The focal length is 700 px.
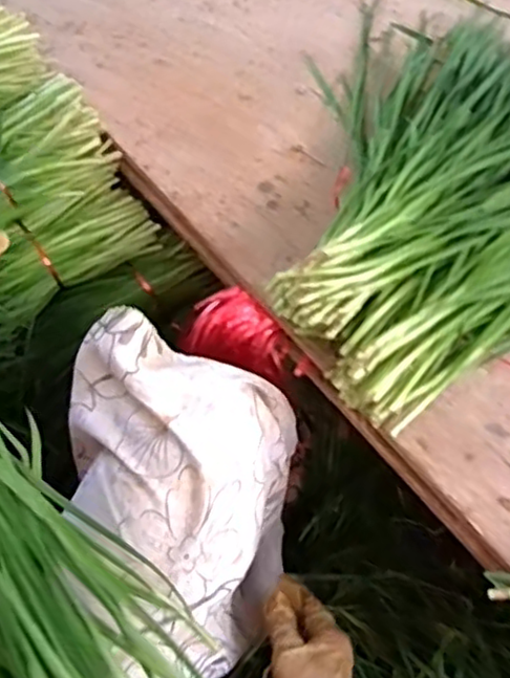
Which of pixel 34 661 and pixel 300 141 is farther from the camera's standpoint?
pixel 300 141

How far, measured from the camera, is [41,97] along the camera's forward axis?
2.199 ft

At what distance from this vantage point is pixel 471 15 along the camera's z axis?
0.805 m

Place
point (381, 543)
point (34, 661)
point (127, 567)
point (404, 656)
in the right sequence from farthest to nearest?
1. point (381, 543)
2. point (404, 656)
3. point (127, 567)
4. point (34, 661)

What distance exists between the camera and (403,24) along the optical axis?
0.802m

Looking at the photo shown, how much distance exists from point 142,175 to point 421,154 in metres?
0.263

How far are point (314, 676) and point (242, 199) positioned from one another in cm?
42.0

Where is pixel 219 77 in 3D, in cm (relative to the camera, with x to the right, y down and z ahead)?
(-3.8, -27.7, 76.0)

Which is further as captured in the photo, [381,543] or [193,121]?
[381,543]

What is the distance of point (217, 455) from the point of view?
1.598 feet

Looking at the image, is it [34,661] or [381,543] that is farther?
[381,543]

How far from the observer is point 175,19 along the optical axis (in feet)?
2.656

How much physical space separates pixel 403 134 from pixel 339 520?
1.509 ft

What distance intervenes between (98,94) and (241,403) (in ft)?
1.338

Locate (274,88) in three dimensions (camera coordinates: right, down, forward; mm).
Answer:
(20, -262, 753)

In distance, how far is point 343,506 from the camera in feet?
2.835

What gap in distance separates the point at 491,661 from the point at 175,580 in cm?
34.2

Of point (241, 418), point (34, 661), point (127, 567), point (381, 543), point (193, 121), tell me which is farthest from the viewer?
point (381, 543)

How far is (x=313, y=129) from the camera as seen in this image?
0.717 meters

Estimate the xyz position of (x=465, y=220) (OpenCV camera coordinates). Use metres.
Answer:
(0.161, -0.090, 0.546)

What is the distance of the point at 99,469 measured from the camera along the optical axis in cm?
49.8

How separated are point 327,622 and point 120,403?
0.237 metres

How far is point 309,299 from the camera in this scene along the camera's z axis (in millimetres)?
509
